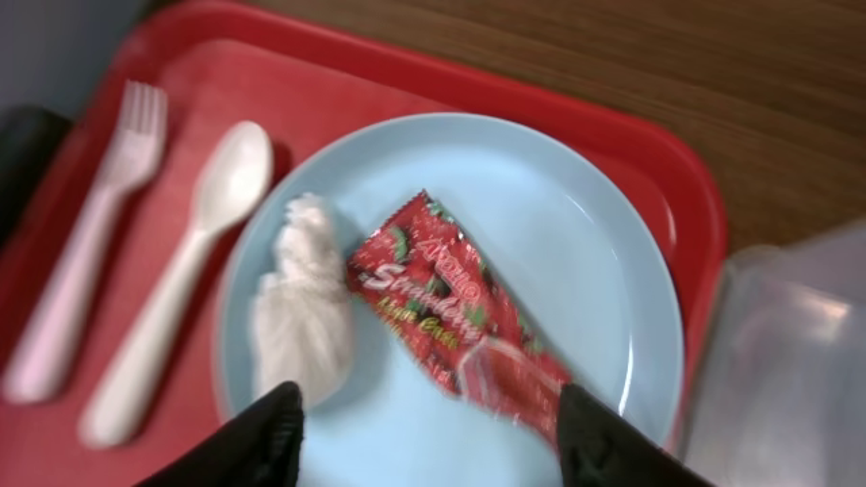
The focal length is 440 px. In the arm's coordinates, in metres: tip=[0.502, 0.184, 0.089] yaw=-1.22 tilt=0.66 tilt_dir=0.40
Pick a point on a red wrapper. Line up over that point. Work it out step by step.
Red wrapper: pixel (447, 318)
Going straight down, the gripper lands at: (436, 375)
Error right in the image ≈ 0.005 m
Error up in the image ≈ 0.023 m
Image right, in the arm's axes = (cos(yaw), sin(yaw)) = (cos(-1.22), sin(-1.22)) = (0.344, -0.939)
Image up, in the arm's axes = (-sin(yaw), cos(yaw)) = (0.939, 0.344)
Move = error right · image right + error up · image up = 0.005 · (0.344, -0.939) + 0.023 · (0.939, 0.344) = (0.023, 0.003) m
Target = tip + move = (0.502, 0.184) + (0.023, 0.003) = (0.525, 0.187) m
Length of the move = √(0.023² + 0.003²) = 0.023 m
Already lined up (within 0.02 m)? 0.023 ≥ 0.02, so no
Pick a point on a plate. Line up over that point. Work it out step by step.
Plate: pixel (582, 244)
Going straight down, the gripper lands at: (436, 375)
Error right in the image ≈ 0.063 m
Error up in the image ≈ 0.055 m
Image right, in the arm's axes = (cos(yaw), sin(yaw)) = (cos(-1.22), sin(-1.22)) = (0.344, -0.939)
Image up, in the arm's axes = (-sin(yaw), cos(yaw)) = (0.939, 0.344)
Move = error right · image right + error up · image up = 0.063 · (0.344, -0.939) + 0.055 · (0.939, 0.344) = (0.073, -0.040) m
Target = tip + move = (0.502, 0.184) + (0.073, -0.040) = (0.575, 0.144) m
Length of the move = √(0.073² + (-0.040)²) = 0.083 m
Already lined up (within 0.02 m)? 0.083 ≥ 0.02, so no
